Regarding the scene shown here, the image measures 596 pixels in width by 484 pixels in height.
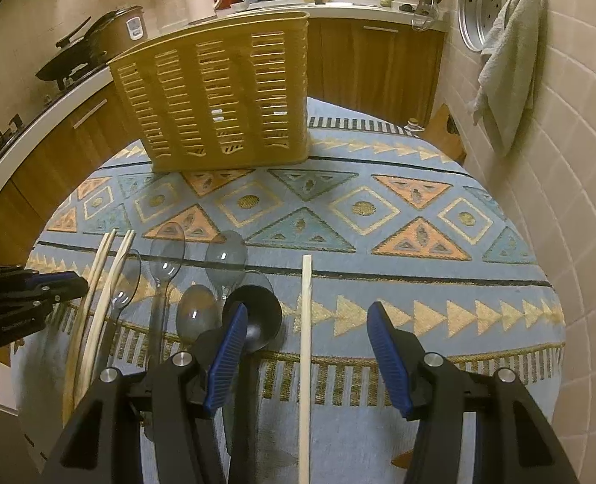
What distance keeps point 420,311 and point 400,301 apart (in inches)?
0.67

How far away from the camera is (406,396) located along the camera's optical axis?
0.199ft

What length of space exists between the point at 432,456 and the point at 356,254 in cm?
16.6

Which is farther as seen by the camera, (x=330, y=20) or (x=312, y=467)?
(x=330, y=20)

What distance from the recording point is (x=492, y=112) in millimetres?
345

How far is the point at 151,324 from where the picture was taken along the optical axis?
17.1cm

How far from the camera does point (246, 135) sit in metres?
0.233

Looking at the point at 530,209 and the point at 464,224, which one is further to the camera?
the point at 530,209

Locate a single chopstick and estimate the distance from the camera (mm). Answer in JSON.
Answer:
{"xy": [306, 344], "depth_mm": 159}

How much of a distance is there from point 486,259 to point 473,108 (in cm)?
39.4

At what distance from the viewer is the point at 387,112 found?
1101 mm

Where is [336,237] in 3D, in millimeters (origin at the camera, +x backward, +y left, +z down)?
(-207, -30, -3)

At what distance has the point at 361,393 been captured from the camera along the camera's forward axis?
14.0cm

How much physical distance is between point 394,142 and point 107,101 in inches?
32.03

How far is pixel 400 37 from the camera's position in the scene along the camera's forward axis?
2.537ft

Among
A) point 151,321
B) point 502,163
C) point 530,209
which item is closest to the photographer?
point 151,321

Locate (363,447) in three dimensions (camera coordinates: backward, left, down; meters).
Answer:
(-0.120, -0.038, 0.124)

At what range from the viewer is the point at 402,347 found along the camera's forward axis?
7.8cm
